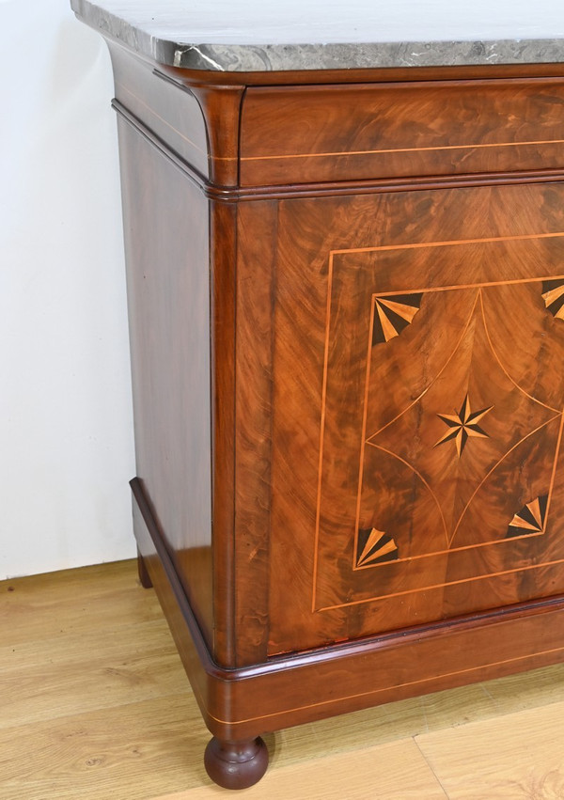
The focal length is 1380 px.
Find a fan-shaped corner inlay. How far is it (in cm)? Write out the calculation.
Location: (394, 315)
Edge pixels: (372, 343), (419, 291)
Span in pixels = √((419 - 372)² + (343 - 291)²) = 70 px
Physical span ≈ 9.0 cm
Depth = focal length · physical span / span in pixels = 1380 · 9.0 / 70 = 177.4 cm
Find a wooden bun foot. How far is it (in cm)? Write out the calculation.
Location: (236, 762)
Edge pixels: (204, 763), (267, 760)
Span in pixels = √((267 - 204)² + (763 - 760)²) = 63 px
Physical span ≈ 9.2 cm
Depth = focal length · physical span / span in pixels = 1380 · 9.2 / 63 = 201.5 cm
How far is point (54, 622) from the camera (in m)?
2.361
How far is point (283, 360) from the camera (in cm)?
174.5
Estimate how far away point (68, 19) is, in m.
2.119
